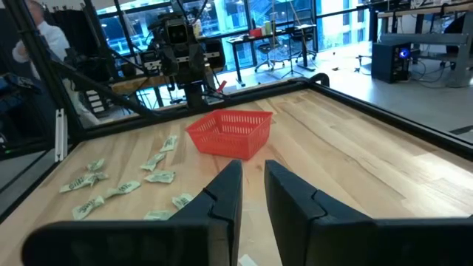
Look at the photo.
I need the distance from the fingertips to the red basket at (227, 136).
32.5 cm

